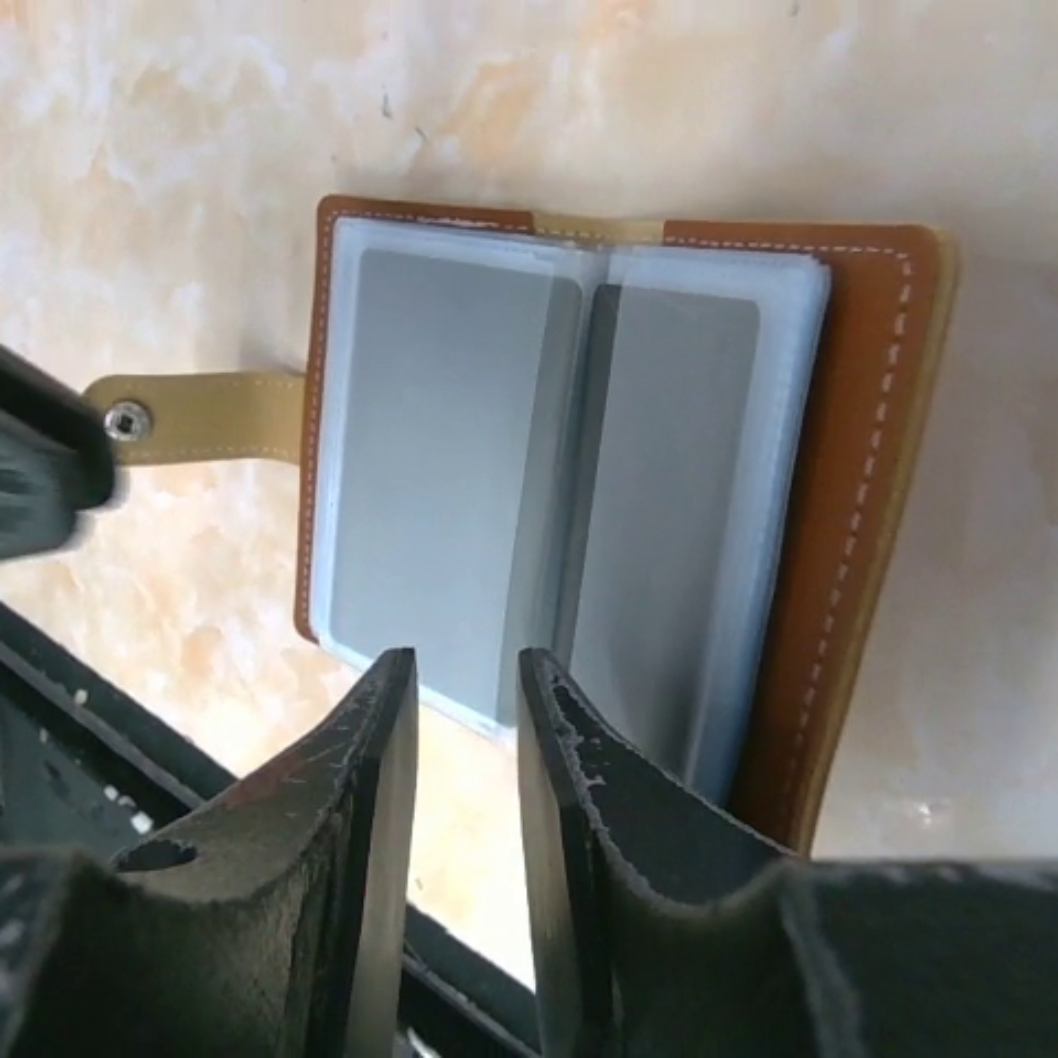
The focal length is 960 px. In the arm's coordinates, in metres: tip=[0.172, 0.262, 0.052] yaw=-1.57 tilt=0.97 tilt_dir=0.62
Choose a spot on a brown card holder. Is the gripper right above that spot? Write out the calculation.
Brown card holder: at (221, 417)
Going straight down, the gripper lands at: (562, 637)
Gap right in the picture ≈ -0.097 m
Gap up in the picture ≈ 0.037 m
Picture right, in the arm's axes = (cos(yaw), sin(yaw)) = (cos(-1.57), sin(-1.57)) = (0.001, -1.000)
Picture up, in the arm's axes = (-sin(yaw), cos(yaw)) = (1.000, 0.001)
Move = gap right × picture right + gap up × picture up = -0.097 × (0.001, -1.000) + 0.037 × (1.000, 0.001) = (0.037, 0.097) m
Goal = tip + move = (0.172, 0.262) + (0.037, 0.097) = (0.209, 0.359) m
Length of the move = √(0.037² + 0.097²) = 0.104 m
Lined up (within 0.02 m)? 0.104 ≥ 0.02, so no
